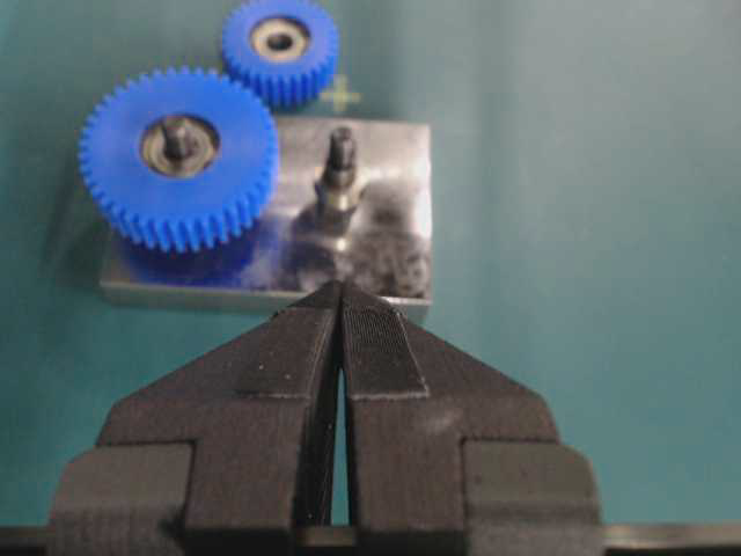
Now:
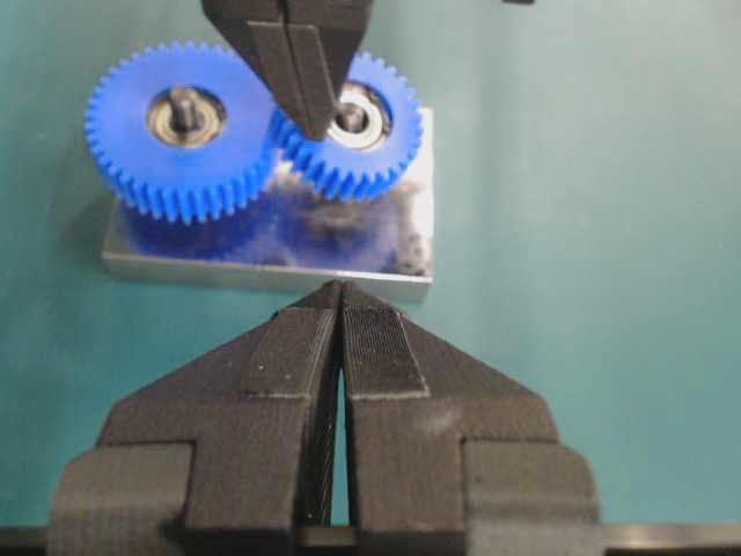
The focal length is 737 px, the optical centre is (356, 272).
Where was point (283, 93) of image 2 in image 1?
moved
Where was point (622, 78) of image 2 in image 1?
[620, 89]
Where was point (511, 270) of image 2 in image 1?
[511, 288]
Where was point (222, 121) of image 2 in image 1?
[216, 148]
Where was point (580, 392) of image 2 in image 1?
[583, 411]
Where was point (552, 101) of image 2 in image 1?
[550, 114]
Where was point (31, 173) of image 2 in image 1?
[28, 200]
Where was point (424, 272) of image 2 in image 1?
[424, 295]
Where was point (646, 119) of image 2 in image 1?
[646, 131]
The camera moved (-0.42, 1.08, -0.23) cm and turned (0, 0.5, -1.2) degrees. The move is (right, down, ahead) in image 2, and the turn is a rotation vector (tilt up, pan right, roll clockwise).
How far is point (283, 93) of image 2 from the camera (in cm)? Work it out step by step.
In image 1: it moved, so can't triangulate
Estimated depth ≈ 26.0 cm
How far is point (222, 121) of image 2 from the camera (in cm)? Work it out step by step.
In image 1: (216, 148)
Lens distortion: small
With the camera's turn undone = (216, 148) rotated by (0, -0.5, 1.2) degrees = (212, 145)
Parallax in y = 145 − 121 = 24 px
Pixels from centre = 145 − 272 = -127 px
Depth = (focal length × move down − pixels from centre × move ahead) / parallax = (737 × 1.08 − (-127) × (-0.23)) / 24 = (795.96 − 29.21) / 24 = 766.75 / 24 = 31.9 cm
